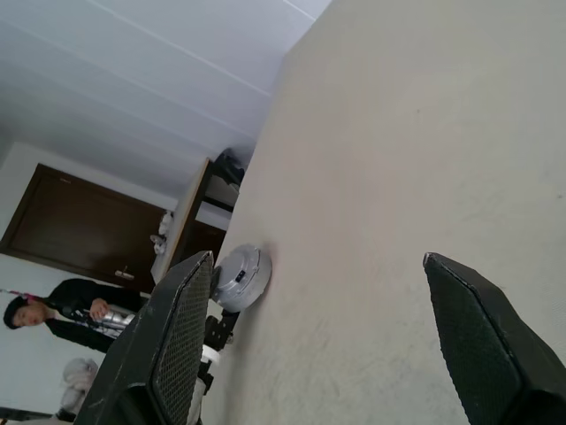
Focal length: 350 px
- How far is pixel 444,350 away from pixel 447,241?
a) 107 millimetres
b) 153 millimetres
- b)
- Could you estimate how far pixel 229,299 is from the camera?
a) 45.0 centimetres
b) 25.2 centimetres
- a)
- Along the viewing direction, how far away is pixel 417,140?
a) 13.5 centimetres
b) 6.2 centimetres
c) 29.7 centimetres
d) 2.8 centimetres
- c)
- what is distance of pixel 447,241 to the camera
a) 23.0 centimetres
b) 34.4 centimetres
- a)
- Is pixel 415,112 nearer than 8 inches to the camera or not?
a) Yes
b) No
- b)
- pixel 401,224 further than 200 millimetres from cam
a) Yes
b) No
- a)
